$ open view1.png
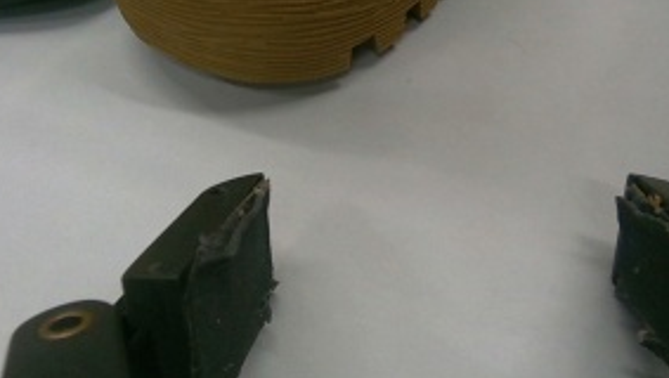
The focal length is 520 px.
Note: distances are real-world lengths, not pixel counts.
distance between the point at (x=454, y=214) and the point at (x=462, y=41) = 6 centimetres
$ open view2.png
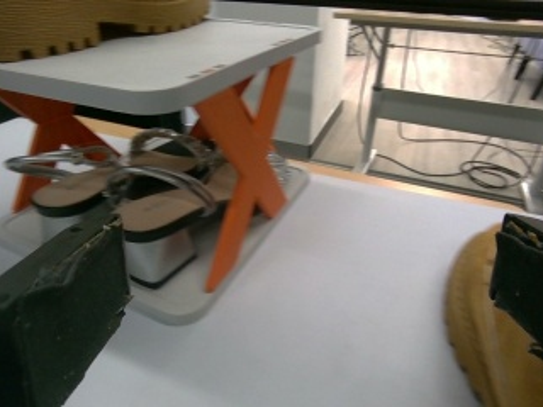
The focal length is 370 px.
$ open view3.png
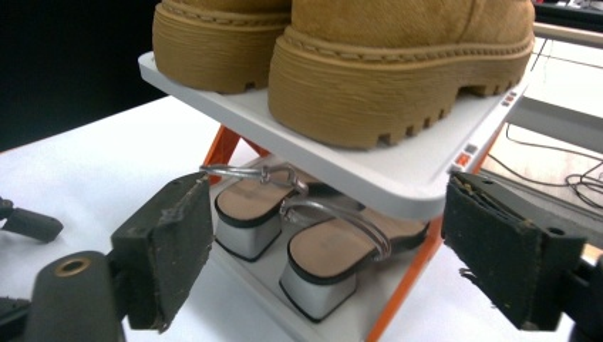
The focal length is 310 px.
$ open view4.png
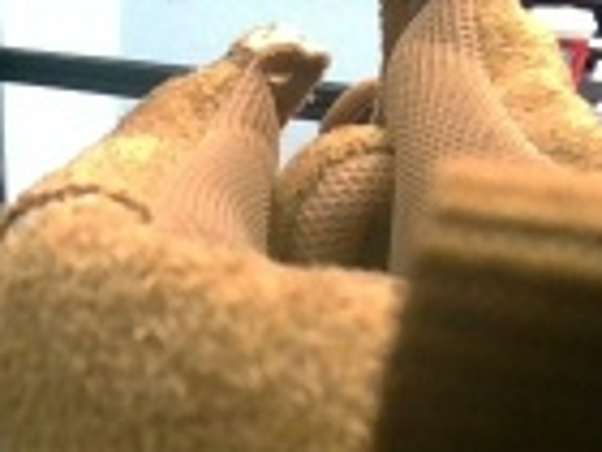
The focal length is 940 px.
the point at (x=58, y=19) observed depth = 168 centimetres
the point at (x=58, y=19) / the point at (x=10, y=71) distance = 56 centimetres
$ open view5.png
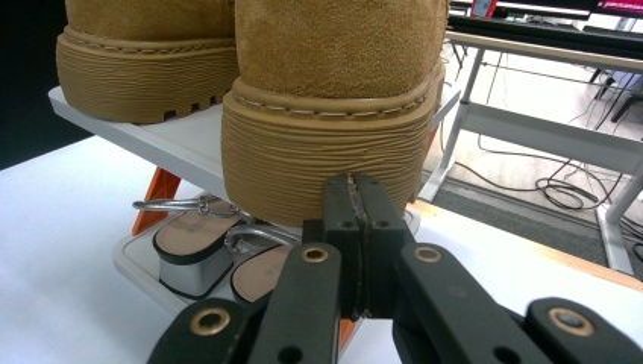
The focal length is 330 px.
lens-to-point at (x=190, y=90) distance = 21 centimetres
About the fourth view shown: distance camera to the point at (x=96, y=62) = 112 centimetres
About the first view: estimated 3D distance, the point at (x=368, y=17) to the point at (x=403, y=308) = 7 centimetres
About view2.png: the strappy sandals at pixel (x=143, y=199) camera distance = 31 centimetres
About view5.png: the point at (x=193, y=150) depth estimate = 18 centimetres
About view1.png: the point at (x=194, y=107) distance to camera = 14 centimetres
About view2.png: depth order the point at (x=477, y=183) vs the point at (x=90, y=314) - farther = the point at (x=477, y=183)
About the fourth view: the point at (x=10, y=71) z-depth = 115 centimetres
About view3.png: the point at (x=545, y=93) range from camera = 143 centimetres
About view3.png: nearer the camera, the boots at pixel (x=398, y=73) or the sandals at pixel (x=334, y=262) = the boots
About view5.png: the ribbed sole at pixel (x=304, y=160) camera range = 11 centimetres
